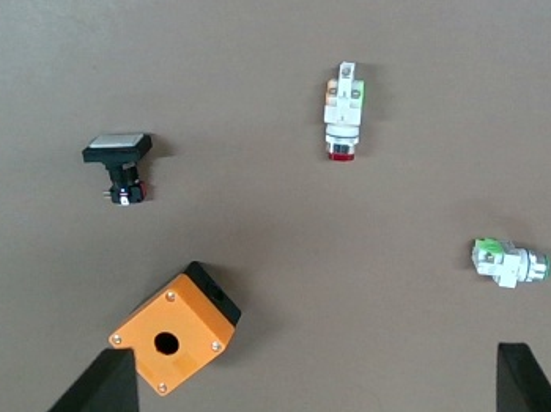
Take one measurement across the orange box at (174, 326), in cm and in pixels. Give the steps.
Real span ~ 7.3 cm
Endpoints: (151, 299), (206, 363)
Span in pixels = sqrt((206 - 151)**2 + (363 - 299)**2) = 84 px
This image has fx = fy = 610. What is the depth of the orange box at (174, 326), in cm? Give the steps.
Distance from the camera = focal length * real span / span in pixels = 610 * 7.3 / 84 = 53.0 cm
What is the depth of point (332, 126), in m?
0.506
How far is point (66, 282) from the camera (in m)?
0.582
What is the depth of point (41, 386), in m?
0.603
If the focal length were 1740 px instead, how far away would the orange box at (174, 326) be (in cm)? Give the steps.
Distance from the camera = focal length * real span / span in pixels = 1740 * 7.3 / 84 = 151.2 cm
